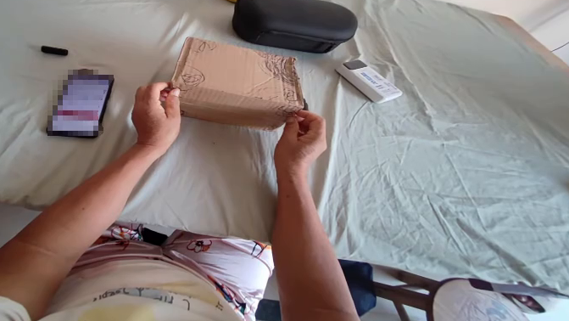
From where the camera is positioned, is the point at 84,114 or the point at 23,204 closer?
the point at 23,204

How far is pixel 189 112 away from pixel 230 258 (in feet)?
1.058

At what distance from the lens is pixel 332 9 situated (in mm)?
610

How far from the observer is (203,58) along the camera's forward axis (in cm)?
38.1

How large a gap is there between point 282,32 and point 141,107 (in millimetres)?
429

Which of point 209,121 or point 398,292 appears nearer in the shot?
point 209,121

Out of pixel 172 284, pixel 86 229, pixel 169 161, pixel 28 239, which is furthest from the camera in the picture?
pixel 169 161

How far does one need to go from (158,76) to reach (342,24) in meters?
0.455

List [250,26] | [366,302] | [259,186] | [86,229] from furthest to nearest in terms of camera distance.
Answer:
[366,302] > [250,26] > [259,186] > [86,229]

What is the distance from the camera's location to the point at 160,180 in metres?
0.385

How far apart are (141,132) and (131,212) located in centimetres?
14.9

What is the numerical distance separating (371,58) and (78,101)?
0.735 m

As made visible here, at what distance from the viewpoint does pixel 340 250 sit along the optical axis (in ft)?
1.584

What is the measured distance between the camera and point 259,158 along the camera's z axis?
0.479 m

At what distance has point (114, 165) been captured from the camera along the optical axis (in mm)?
310

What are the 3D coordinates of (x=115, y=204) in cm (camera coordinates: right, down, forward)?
(-20.9, 8.1, 31.4)

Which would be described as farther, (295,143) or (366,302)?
(366,302)

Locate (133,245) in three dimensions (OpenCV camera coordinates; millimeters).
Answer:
(-236, 185, 419)

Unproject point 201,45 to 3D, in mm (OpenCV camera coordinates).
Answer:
(-124, -248, 391)

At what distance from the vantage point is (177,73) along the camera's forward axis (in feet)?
1.139

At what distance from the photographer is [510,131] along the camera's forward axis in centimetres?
83.8

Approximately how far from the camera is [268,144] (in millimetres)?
498

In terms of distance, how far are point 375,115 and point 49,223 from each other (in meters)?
0.638
